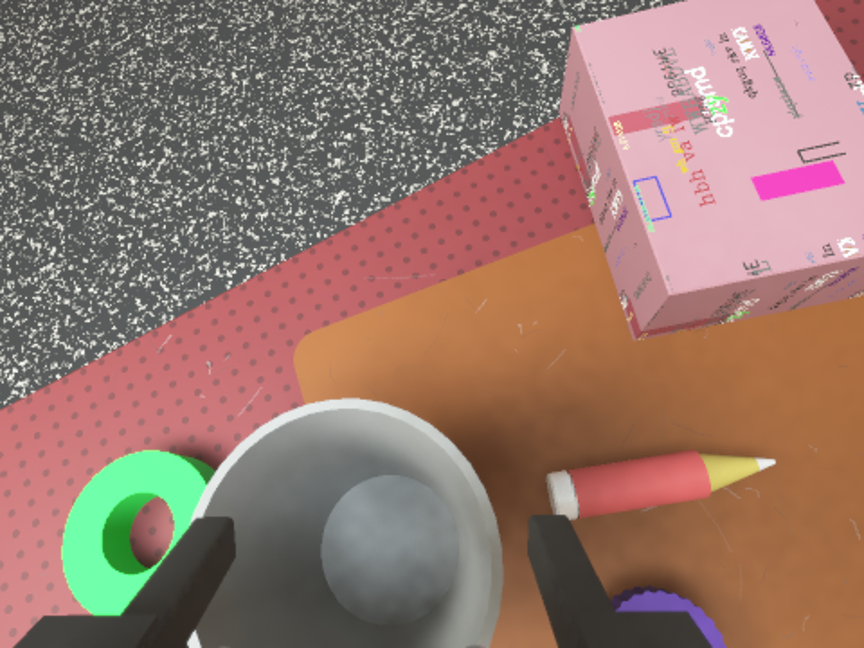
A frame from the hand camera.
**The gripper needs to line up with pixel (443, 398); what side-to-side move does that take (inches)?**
right: 0.8 inches

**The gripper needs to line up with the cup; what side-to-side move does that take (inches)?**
left: 0.7 inches

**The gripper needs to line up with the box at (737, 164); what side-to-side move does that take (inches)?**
right: 5.1 inches

